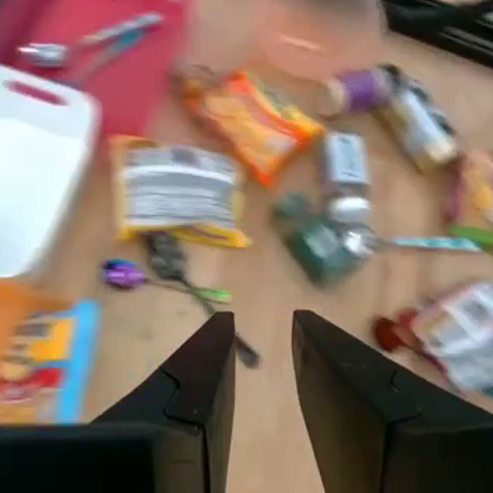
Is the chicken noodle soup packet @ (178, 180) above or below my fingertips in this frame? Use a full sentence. In the frame, the chicken noodle soup packet @ (178, 180) is above the fingertips.
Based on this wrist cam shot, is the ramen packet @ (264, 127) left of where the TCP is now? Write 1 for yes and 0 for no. 0
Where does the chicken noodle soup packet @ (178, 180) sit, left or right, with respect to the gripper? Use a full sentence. In this image, the chicken noodle soup packet @ (178, 180) sits on the gripper's left.
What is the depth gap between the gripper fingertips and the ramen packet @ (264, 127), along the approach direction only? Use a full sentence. Only counting the approach direction, the ramen packet @ (264, 127) is forward of the fingertip plane by 44.0 centimetres.
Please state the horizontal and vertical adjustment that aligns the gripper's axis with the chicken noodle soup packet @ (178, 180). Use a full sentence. In the end effector's frame, pointing the fingers straight at the chicken noodle soup packet @ (178, 180) calls for a shift of 5.1 centimetres to the left and 3.8 centimetres down.
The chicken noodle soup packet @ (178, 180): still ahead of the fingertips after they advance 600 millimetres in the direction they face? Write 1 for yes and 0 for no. 0
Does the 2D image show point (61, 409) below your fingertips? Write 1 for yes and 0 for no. 1.
